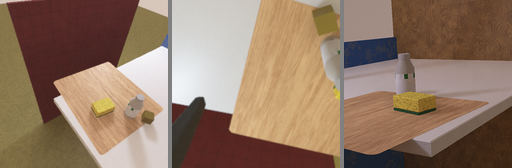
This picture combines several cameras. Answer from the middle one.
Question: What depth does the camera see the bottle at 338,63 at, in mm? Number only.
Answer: 338

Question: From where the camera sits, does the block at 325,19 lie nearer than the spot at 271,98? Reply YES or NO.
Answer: YES

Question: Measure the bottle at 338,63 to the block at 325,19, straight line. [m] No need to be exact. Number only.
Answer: 0.08

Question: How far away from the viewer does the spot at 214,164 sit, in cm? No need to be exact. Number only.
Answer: 85

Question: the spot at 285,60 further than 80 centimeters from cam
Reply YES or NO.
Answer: NO

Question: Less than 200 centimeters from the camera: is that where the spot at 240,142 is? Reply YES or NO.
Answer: YES

